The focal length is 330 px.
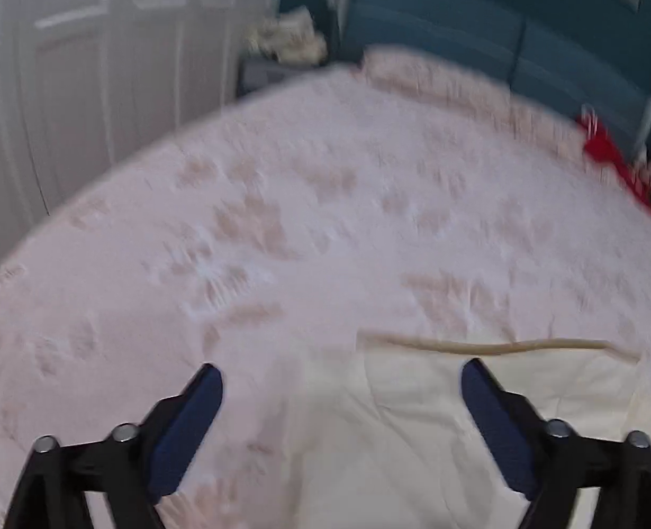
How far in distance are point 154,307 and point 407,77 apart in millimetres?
1277

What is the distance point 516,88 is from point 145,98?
1.720 m

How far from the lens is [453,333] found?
30.7 centimetres

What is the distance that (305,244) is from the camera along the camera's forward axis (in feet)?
1.189

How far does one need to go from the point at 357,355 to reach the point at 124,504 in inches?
9.45

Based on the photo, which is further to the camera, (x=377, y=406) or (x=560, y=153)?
(x=560, y=153)

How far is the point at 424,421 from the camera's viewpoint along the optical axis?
231 millimetres

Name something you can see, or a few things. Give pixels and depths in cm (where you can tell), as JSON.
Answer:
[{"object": "tan band", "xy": [488, 348]}, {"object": "cream padded garment", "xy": [392, 483], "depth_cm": 18.9}]

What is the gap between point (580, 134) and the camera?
1106 millimetres

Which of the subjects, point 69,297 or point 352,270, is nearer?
point 69,297

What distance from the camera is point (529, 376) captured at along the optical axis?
264mm

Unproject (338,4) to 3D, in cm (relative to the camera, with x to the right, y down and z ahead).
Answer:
(5.2, -135.9, 130.4)

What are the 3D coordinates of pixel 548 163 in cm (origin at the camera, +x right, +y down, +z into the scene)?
(83.2, -38.9, 97.6)

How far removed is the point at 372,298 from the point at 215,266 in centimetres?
16.0

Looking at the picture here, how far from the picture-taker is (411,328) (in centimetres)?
30.3

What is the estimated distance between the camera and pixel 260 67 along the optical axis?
1495 mm

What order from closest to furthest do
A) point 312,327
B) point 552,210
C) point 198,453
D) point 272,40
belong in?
point 198,453 < point 312,327 < point 552,210 < point 272,40

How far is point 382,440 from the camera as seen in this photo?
215 mm
